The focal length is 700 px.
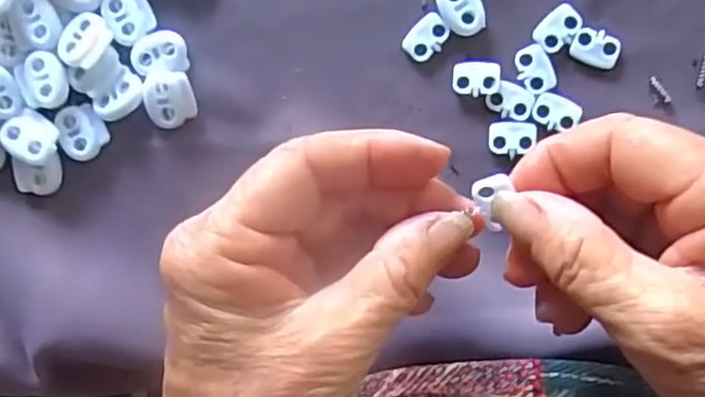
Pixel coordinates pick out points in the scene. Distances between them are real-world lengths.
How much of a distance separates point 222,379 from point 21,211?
15.3 cm

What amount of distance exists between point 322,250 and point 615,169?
9.1 cm

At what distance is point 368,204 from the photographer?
0.708 feet

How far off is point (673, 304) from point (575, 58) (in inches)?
5.00

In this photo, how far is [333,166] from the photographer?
0.201 m

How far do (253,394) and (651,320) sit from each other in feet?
0.345

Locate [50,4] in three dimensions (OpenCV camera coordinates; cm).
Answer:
(-11.8, -7.6, 28.1)

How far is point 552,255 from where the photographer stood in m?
0.188

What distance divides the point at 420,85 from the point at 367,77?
21 mm

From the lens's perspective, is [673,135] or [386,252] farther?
[386,252]

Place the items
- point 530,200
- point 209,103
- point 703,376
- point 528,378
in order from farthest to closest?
1. point 209,103
2. point 528,378
3. point 530,200
4. point 703,376

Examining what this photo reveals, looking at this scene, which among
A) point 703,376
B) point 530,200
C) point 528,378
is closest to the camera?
point 703,376

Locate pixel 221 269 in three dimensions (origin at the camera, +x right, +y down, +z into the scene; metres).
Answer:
(-0.035, 0.019, 0.190)

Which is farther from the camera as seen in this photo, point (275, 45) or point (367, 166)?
point (275, 45)

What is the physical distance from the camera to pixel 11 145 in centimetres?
28.7

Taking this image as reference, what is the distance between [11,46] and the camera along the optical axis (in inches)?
11.26

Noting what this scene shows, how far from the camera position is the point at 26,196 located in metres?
0.298

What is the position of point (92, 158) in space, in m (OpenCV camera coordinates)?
(-0.106, -0.016, 0.293)

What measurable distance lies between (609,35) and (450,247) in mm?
118

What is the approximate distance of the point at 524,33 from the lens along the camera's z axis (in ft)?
0.881

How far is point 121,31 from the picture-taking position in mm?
284

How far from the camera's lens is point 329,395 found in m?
0.194

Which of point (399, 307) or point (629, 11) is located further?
point (629, 11)
